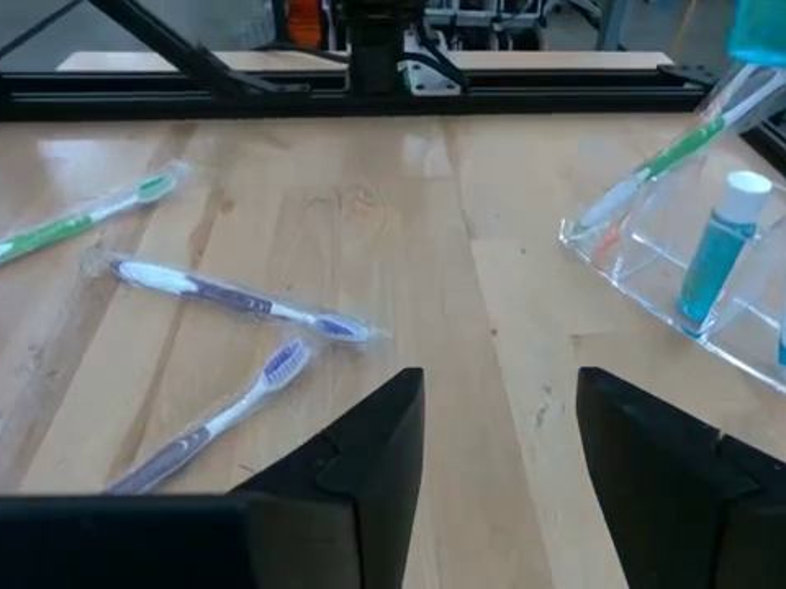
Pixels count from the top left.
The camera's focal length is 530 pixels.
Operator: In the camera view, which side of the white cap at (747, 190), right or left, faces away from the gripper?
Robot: right
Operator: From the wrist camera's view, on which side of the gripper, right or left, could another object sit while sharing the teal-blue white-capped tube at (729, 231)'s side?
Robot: right
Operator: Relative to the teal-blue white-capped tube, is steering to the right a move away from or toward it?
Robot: toward
